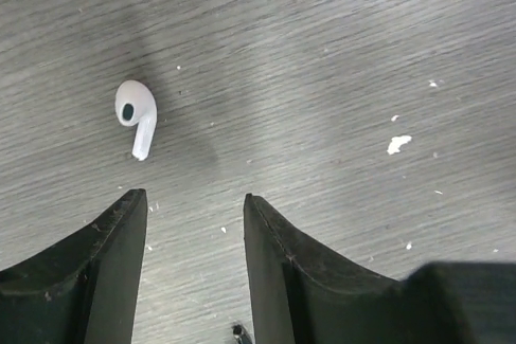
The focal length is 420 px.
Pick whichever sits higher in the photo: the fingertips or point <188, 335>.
The fingertips.

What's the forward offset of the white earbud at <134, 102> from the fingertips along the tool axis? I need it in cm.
1.9 cm.

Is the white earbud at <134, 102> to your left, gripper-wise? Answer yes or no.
Yes

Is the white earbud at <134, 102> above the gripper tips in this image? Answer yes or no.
Yes.

